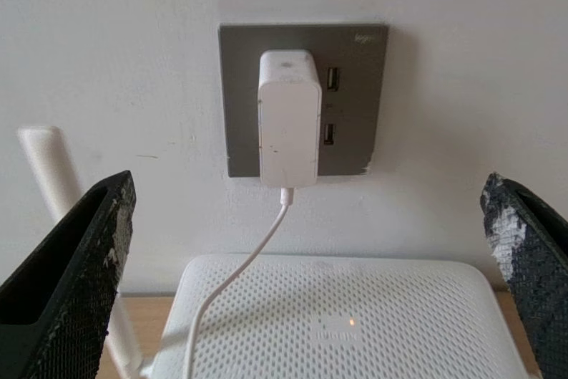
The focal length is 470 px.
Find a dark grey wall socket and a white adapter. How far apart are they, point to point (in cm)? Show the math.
Dark grey wall socket: at (347, 47), depth ≈ 22.5 cm
White adapter: at (287, 87), depth ≈ 19.4 cm
Offset in the image plane ≈ 4.1 cm
Depth offset = 22.5 - 19.4 = 3.1 cm
Total distance = √(offset in the image plane² + depth offset²) = √(4.1² + 3.1²) = 5.1 cm
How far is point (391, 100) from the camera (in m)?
0.247
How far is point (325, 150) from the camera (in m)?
0.253
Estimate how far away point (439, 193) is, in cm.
28.0
